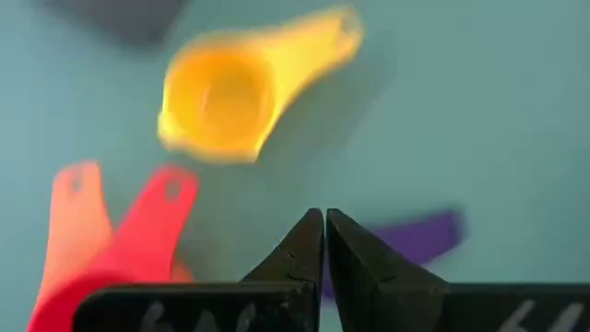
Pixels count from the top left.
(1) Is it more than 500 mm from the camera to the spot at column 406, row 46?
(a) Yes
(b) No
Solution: b
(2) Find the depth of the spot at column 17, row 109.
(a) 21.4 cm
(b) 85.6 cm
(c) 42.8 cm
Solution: a
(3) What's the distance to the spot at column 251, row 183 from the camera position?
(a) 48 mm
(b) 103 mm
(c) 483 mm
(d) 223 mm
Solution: d
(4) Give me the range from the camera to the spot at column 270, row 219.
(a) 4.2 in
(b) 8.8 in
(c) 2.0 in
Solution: b
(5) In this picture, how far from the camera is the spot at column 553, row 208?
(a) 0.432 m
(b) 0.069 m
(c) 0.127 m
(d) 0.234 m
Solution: d
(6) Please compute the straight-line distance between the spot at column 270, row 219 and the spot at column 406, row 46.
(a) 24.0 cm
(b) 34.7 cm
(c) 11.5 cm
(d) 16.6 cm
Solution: d
